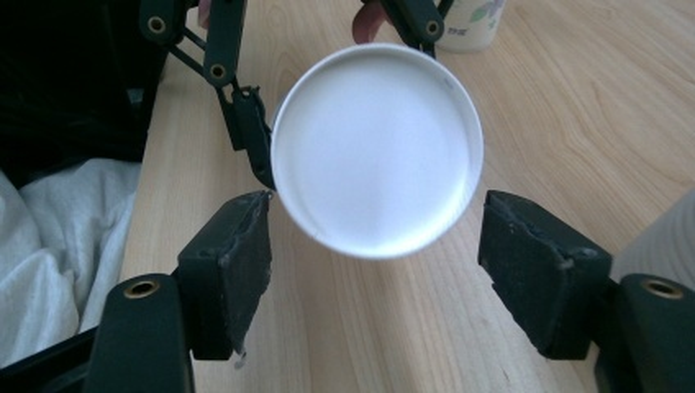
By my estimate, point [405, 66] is eleven centimetres from the camera.
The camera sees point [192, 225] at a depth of twenty-four centimetres.
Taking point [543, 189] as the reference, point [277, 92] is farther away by nine centimetres.
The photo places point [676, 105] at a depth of twenty-four centimetres.
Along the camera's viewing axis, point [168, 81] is thirty-four centimetres out.
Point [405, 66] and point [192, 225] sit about nineteen centimetres from each other.
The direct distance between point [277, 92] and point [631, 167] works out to twenty-six centimetres.
